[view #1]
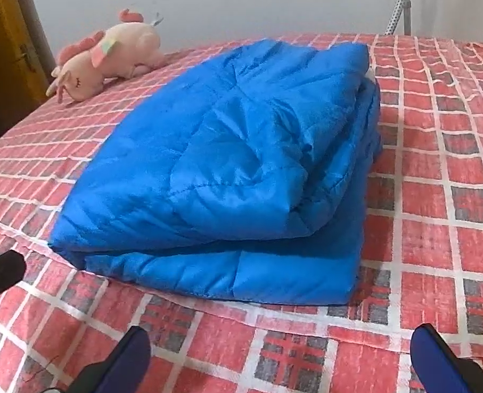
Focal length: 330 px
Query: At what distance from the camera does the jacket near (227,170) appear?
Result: 161 millimetres
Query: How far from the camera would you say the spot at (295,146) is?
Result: 174 millimetres
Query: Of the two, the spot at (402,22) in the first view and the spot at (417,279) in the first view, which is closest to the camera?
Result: the spot at (417,279) in the first view
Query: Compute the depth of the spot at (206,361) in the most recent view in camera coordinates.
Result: 188 millimetres
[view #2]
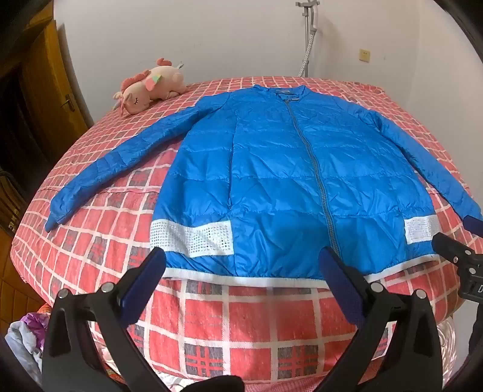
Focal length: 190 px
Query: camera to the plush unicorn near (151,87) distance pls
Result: 528 millimetres
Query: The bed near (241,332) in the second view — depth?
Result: 147 millimetres
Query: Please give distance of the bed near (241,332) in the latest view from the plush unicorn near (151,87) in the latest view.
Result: 735 millimetres
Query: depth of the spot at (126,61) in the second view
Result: 887 millimetres
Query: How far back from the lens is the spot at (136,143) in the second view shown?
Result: 361 millimetres
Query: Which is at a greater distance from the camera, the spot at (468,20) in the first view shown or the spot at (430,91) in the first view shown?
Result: the spot at (468,20) in the first view shown
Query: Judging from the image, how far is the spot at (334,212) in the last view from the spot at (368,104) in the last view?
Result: 564 millimetres
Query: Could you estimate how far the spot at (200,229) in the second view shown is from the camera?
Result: 206 millimetres
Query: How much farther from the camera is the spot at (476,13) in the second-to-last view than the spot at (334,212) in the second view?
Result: 547 millimetres
